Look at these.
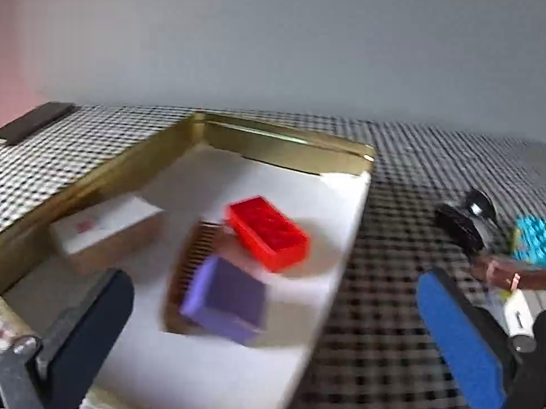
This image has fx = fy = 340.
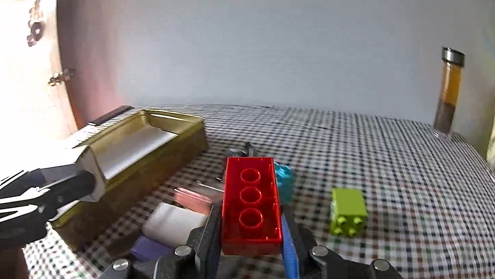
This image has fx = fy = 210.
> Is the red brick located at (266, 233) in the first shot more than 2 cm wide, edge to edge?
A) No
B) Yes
B
